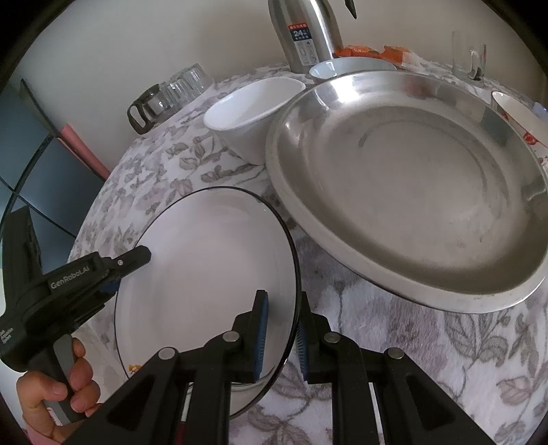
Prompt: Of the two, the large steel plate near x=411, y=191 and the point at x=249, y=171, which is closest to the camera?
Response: Closer: the large steel plate near x=411, y=191

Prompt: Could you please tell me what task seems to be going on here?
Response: Someone seems to be using a hand-held gripper to handle dishes on a table.

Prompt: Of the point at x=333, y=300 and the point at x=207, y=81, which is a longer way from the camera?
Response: The point at x=207, y=81 is further away.

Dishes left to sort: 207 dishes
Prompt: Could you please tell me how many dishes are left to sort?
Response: There are 207 dishes left to sort.

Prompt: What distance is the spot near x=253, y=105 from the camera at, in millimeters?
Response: Roughly 230 mm from the viewpoint.

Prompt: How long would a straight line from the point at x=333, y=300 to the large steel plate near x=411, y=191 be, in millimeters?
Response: It comes to 91 mm.

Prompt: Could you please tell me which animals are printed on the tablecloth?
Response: The tablecloth's print shows leaves and flowers rather than animals.

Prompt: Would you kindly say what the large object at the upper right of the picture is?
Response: It is a large, shiny, round metal basin or dish.

